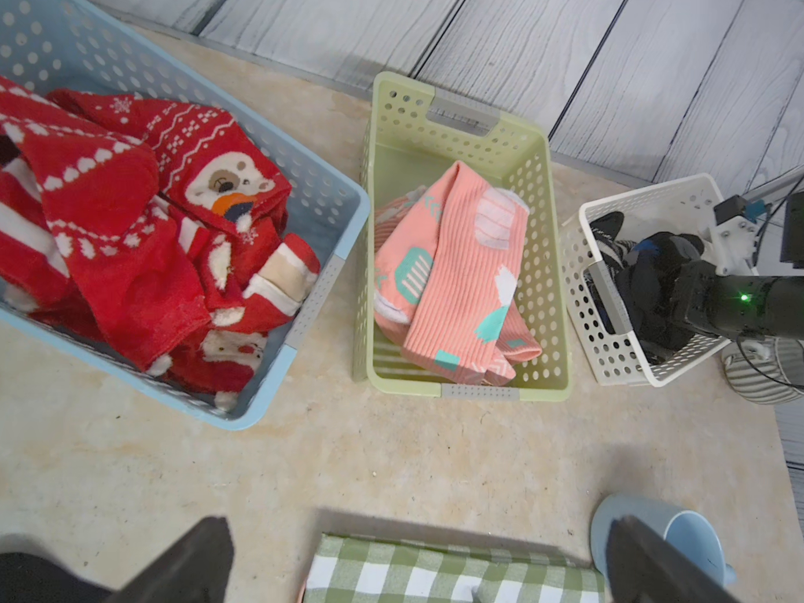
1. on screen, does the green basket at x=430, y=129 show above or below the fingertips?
above
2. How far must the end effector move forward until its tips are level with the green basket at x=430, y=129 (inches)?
around 16.3 inches
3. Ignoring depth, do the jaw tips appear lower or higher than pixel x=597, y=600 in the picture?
higher
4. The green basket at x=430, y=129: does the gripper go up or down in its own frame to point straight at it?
up
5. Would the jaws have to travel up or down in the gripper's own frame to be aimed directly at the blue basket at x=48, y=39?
up
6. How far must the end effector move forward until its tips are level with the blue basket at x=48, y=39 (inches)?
around 12.1 inches
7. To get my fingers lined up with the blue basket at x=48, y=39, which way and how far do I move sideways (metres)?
0.288 metres left
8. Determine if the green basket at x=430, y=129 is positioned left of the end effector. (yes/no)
no
